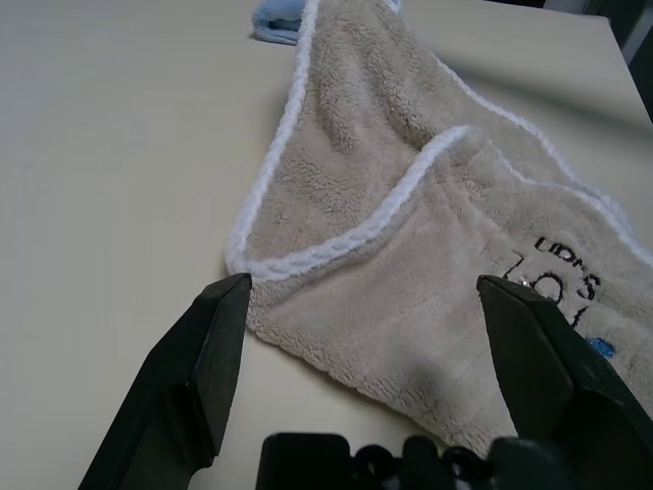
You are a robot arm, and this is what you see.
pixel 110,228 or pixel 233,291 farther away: pixel 110,228
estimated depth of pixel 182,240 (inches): 9.0
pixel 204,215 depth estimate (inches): 9.6
